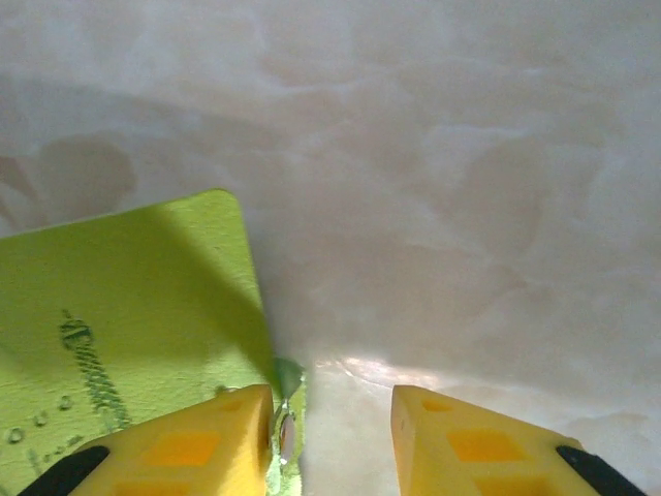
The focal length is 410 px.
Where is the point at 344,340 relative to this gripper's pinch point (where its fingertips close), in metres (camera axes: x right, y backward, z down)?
(0.003, -0.012, -0.013)

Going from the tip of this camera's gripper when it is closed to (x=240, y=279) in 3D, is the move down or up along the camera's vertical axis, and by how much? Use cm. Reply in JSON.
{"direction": "up", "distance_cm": 2.9}

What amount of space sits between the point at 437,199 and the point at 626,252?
4.5 cm

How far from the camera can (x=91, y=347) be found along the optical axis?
8.3 cm

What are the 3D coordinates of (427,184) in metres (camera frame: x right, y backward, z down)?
(0.022, -0.093, -0.016)

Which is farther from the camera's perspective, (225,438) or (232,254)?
(232,254)

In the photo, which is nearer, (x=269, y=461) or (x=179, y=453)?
(x=179, y=453)

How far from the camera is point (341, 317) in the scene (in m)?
0.104

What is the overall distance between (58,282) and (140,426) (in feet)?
0.109

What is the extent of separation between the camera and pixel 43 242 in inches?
3.04

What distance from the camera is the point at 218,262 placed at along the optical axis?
0.089m

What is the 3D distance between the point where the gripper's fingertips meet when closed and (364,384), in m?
0.017

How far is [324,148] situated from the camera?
0.305ft

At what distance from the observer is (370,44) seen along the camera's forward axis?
0.086 m

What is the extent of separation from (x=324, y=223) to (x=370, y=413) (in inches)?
2.12

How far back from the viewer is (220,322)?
9.3 cm

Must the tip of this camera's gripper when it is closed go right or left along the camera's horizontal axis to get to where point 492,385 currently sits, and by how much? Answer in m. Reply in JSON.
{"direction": "right", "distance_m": 0.041}

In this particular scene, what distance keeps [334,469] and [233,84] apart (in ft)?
0.349

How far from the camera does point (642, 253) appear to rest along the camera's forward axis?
0.302ft

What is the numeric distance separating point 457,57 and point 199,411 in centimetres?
8.8

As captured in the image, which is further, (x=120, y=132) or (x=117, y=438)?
(x=120, y=132)

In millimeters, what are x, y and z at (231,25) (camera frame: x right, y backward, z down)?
(-22, -88, -50)

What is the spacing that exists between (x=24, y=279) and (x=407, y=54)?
9.0cm

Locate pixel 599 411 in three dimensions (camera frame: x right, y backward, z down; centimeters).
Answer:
(6.9, -10.3, 4.1)

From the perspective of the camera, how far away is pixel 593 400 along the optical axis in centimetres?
10.3
